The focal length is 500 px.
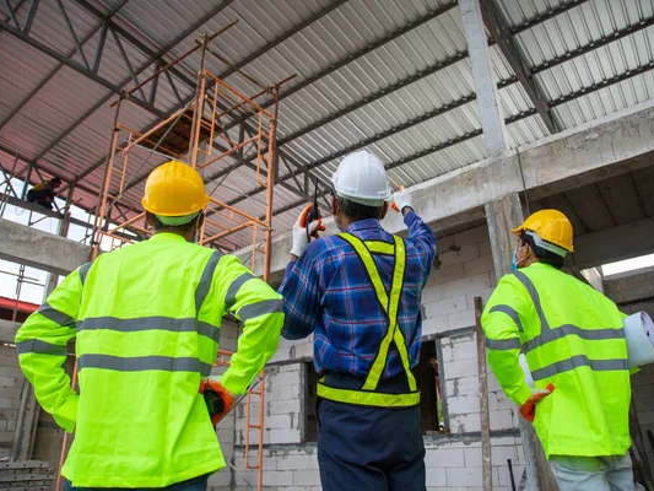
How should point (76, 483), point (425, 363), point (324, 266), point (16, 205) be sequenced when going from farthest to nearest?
1. point (16, 205)
2. point (425, 363)
3. point (324, 266)
4. point (76, 483)

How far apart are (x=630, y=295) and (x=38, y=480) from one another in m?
11.0

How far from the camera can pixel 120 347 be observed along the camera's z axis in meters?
1.64

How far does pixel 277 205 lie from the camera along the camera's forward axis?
15623 mm

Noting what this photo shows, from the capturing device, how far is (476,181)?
5878mm

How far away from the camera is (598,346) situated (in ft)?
7.74

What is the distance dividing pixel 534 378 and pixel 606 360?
1.14ft

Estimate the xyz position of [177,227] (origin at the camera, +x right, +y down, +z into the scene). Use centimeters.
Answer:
(-61, -7, 205)

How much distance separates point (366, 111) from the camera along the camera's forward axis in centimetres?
1164

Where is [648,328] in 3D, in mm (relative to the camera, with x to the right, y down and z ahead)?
(1573, 405, 2403)

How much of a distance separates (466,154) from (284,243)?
6.67 metres

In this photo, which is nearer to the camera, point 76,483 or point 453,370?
point 76,483

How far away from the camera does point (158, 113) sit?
11.3 metres

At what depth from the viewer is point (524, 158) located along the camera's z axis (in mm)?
5580

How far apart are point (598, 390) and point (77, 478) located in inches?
82.5

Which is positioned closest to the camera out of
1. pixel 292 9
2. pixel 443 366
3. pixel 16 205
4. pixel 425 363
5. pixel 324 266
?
pixel 324 266

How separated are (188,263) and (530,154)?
480 centimetres

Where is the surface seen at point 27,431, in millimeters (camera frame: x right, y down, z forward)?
(-6303, 3917, 10691)

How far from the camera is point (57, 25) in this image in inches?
425

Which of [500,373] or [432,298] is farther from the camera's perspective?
[432,298]

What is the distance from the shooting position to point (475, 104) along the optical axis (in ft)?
36.4

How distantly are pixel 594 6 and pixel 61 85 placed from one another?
11.8 meters

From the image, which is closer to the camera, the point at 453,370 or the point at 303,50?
the point at 453,370
